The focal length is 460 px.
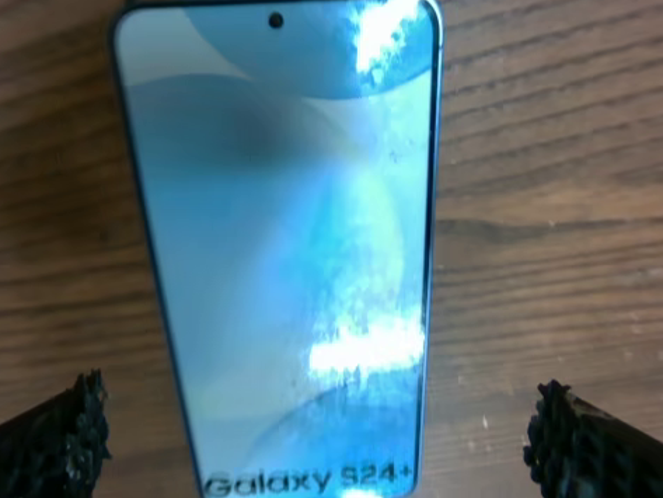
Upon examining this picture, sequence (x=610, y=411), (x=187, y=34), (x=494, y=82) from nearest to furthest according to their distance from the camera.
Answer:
1. (x=187, y=34)
2. (x=494, y=82)
3. (x=610, y=411)

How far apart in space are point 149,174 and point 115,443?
9.8 cm

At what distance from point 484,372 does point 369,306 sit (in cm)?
5.5

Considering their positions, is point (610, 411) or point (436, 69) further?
point (610, 411)

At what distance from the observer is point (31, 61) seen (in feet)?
0.351

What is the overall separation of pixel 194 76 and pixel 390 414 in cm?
11.1

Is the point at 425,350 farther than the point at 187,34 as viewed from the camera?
Yes

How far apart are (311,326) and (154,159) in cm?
6.0

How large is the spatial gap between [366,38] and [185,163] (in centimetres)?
5.1

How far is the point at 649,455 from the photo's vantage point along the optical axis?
6.7cm

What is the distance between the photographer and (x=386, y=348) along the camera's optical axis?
0.439 ft

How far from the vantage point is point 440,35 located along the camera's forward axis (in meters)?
0.104

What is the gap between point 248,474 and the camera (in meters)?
0.148

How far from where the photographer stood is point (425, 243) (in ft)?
0.403

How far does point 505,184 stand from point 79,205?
11.7cm

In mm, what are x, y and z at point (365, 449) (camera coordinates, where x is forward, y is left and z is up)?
(148, -11, -65)

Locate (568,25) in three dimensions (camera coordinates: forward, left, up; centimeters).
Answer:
(11.5, -6.0, 5.6)

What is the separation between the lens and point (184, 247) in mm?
117

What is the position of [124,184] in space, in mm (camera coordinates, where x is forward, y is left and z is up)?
(119, 55, 17)

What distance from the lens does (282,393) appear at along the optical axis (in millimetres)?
136

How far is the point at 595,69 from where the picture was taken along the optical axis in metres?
0.120

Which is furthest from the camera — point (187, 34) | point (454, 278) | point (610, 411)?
point (610, 411)
